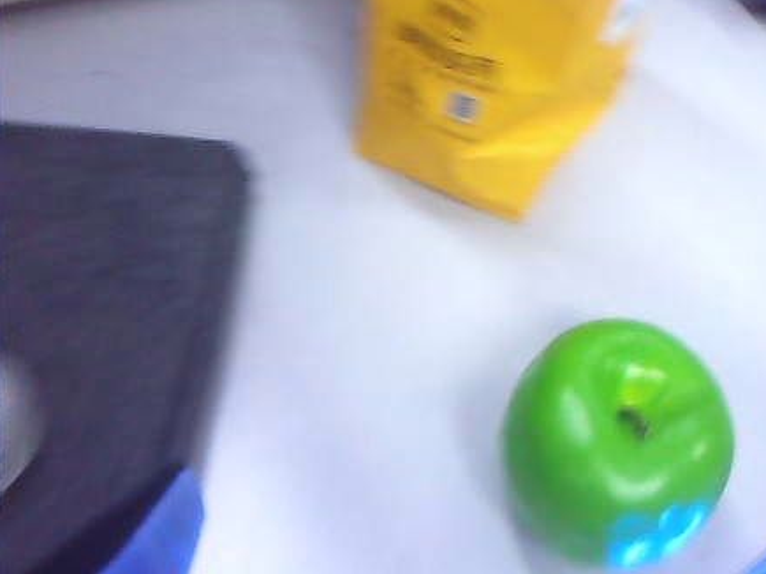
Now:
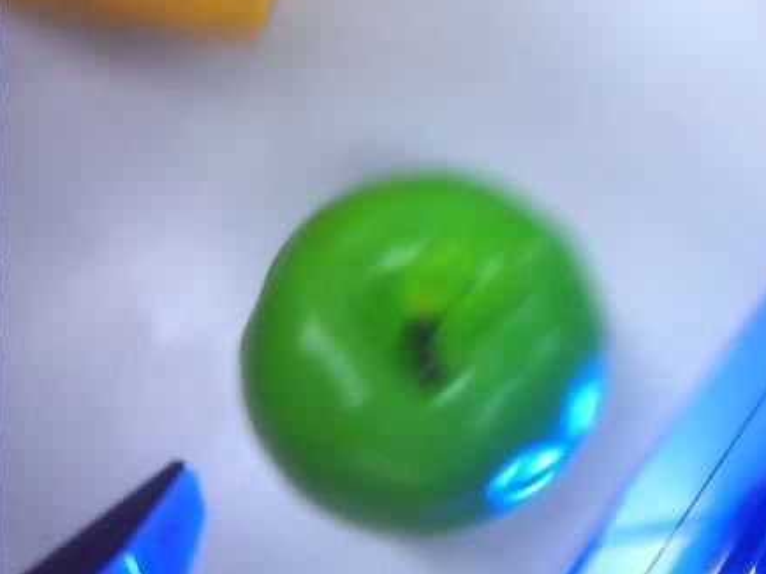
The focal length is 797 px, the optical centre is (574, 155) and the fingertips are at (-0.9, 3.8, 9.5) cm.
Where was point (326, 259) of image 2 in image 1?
[581, 353]
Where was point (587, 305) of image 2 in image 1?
[723, 436]
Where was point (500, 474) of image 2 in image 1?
[660, 518]
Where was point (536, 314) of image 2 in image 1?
[694, 427]
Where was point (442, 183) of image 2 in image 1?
[650, 331]
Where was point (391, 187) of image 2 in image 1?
[619, 324]
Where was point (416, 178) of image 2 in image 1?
[632, 324]
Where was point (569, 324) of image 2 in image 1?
[713, 440]
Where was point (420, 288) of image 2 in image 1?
[631, 388]
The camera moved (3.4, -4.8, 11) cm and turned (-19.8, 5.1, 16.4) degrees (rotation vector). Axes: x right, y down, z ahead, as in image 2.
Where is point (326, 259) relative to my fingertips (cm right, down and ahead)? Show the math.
Match in image 1: (581, 353)
Lens distortion: small
Corrected for the turn = (581, 353) rotated by (19.8, -5.1, -16.4) degrees = (526, 77)
Disparity in x = 526 - 326 = 200 px
Pixels from centre = 526 - 574 = -48 px
Depth = (focal length * move right - pixels from centre * move ahead) / disparity = (797 * 3.4 - (-48) * 11) / 200 = (2709.8 - (-528)) / 200 = 3237.8 / 200 = 16.2 cm
Right of the camera = (x - centre x) * depth / focal length = (326 - 574) * 16.2 / 797 = -5.0 cm
Down from the camera = (y - centre y) * depth / focal length = (259 - 155) * 16.2 / 797 = 2.1 cm
Offset = (right, down, depth) - fingertips = (-5.0, 2.1, 16.2) - (-0.9, 3.8, 9.5) = (-4.1, -1.7, 6.7) cm
Between the fingers? no
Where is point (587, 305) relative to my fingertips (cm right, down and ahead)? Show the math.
Match in image 1: (723, 436)
Lens distortion: small
Corrected for the turn = (723, 436) rotated by (19.8, -5.1, -16.4) degrees = (676, 112)
Disparity in y = 112 - 305 = -193 px
Pixels from centre = 112 - 155 = -43 px
Depth = (focal length * move down - pixels from centre * move ahead) / disparity = (797 * (-4.8) - (-43) * 11) / (-193) = (-3825.6 - (-473)) / (-193) = -3352.6 / (-193) = 17.4 cm
Right of the camera = (x - centre x) * depth / focal length = (587 - 574) * 17.4 / 797 = 0.3 cm
Down from the camera = (y - centre y) * depth / focal length = (305 - 155) * 17.4 / 797 = 3.3 cm
Offset = (right, down, depth) - fingertips = (0.3, 3.3, 17.4) - (-0.9, 3.8, 9.5) = (1.2, -0.5, 7.9) cm
Between the fingers? no
